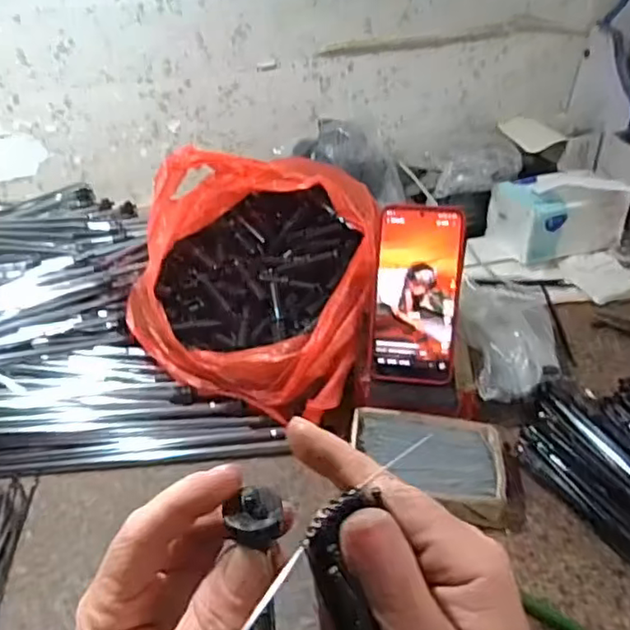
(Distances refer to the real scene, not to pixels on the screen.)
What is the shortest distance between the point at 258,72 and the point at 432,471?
552 mm

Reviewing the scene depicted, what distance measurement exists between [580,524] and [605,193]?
44.6 cm

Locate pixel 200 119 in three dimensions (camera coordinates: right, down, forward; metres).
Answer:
(-0.160, -0.273, 0.828)

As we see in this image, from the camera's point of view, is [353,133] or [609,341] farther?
[353,133]

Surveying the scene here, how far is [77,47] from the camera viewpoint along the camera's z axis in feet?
2.38

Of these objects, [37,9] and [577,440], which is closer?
[577,440]

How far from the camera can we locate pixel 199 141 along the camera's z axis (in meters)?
0.85

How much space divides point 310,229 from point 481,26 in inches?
16.37

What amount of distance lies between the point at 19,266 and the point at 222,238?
0.24m

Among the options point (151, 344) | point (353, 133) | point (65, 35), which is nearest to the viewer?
point (151, 344)

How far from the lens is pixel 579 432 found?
61.2cm

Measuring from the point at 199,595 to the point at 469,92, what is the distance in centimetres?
86.1

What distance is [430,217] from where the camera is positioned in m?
0.57

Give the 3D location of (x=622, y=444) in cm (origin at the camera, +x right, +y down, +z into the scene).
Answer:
(28.1, 11.8, 60.3)

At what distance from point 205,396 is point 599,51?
0.73 metres

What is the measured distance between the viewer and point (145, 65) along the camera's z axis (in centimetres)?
76.1

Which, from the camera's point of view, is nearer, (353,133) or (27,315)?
(27,315)

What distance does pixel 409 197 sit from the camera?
869mm

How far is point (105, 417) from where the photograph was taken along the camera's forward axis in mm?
612

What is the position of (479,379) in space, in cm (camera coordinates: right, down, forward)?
(15.8, 6.1, 61.7)

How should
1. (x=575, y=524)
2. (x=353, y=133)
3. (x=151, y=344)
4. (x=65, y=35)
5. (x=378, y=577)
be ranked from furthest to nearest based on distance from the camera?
(x=353, y=133), (x=65, y=35), (x=151, y=344), (x=575, y=524), (x=378, y=577)

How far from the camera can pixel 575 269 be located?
31.83 inches

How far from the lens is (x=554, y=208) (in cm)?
76.9
